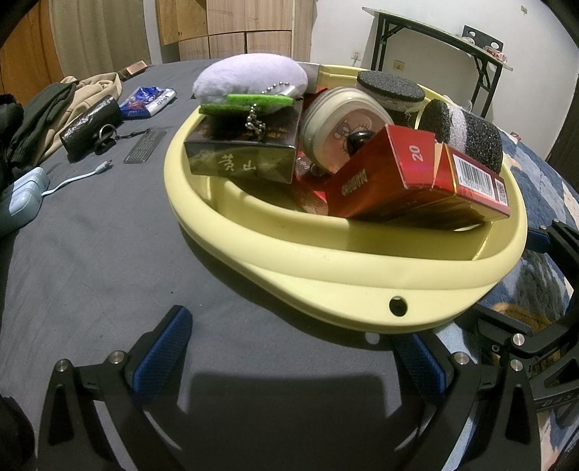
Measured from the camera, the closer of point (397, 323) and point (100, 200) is point (397, 323).
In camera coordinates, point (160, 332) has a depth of 3 in.
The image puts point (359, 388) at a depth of 3 in.
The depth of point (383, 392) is 3 in.
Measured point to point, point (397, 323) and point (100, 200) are 8 in apart.
